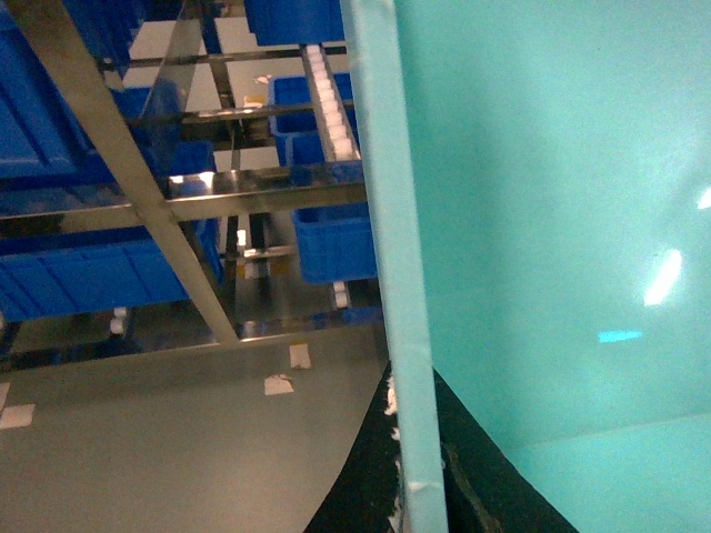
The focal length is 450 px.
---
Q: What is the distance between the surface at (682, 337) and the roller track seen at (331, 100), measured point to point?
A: 579 mm
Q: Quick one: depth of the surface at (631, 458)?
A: 169 mm
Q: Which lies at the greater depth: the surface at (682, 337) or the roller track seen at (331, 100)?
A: The roller track seen at (331, 100)
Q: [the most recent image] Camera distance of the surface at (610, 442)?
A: 170 mm
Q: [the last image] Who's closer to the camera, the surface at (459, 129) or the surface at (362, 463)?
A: The surface at (362, 463)
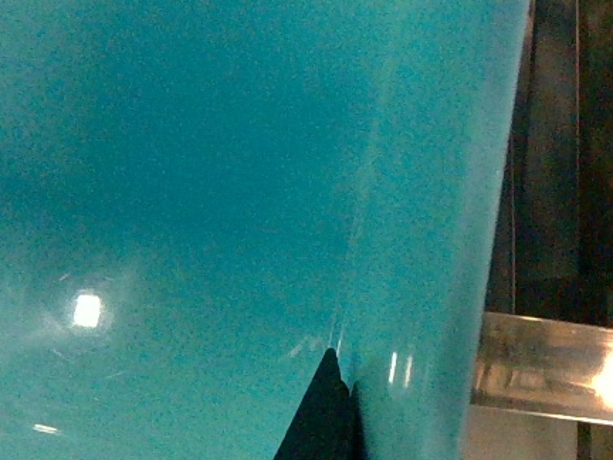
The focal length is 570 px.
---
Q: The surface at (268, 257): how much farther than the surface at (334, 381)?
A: 72 mm
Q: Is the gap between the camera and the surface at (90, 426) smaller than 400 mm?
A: Yes
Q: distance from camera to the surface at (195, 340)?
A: 161 mm
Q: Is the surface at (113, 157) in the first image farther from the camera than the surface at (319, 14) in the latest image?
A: Yes
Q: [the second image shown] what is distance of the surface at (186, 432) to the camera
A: 160 mm
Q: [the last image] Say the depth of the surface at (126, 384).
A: 163 mm
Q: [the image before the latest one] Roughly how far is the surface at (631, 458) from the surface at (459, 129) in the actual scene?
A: 138 mm
